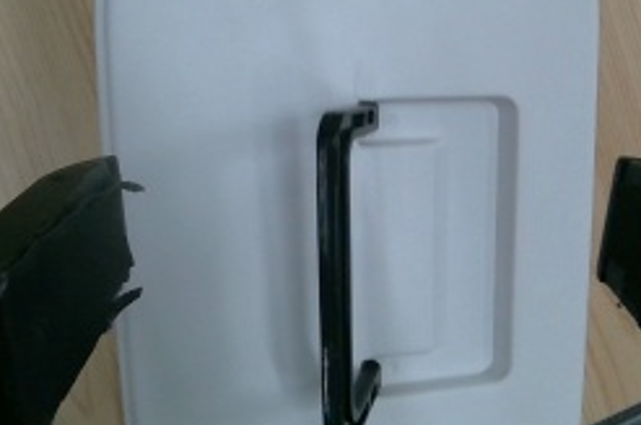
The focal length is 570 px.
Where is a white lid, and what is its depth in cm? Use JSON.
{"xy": [198, 76], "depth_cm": 18.2}
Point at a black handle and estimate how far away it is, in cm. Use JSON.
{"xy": [341, 281], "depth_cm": 15.7}
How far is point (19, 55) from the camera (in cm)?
19.8
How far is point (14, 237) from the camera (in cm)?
6.8
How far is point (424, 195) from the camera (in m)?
0.202
